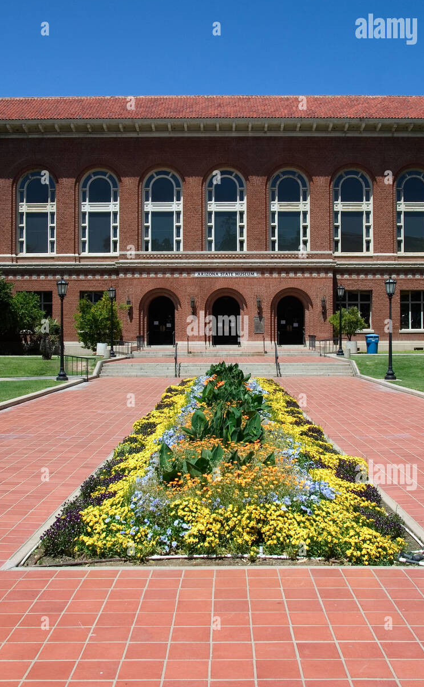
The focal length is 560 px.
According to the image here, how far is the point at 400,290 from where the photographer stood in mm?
35703

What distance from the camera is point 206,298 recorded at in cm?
3500

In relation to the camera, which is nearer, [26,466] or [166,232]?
[26,466]

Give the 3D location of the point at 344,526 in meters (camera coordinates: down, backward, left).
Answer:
(1.75, -5.28, -1.26)

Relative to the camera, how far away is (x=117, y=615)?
398cm

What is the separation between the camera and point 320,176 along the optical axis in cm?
3510

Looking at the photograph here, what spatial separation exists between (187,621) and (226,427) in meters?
3.76

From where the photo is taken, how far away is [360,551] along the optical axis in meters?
4.94

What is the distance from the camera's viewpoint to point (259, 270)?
3487 cm

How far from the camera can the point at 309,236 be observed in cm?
3535

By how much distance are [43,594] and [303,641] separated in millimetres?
2035

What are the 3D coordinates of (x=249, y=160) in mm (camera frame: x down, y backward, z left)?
(-11451, -34998, -2328)

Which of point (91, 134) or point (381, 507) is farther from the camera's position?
point (91, 134)

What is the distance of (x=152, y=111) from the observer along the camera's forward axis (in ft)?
120

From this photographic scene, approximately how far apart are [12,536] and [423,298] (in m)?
34.7

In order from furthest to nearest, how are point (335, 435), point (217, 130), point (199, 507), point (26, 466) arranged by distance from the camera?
point (217, 130), point (335, 435), point (26, 466), point (199, 507)

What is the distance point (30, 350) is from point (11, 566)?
2918 cm

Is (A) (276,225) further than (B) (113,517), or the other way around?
(A) (276,225)

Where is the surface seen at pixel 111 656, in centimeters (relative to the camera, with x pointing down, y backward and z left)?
(197, -348, 63)

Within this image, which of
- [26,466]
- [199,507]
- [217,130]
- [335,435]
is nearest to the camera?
[199,507]

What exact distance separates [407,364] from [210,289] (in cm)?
1423

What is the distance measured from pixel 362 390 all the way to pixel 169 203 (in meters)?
21.9

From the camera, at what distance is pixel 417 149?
3504cm
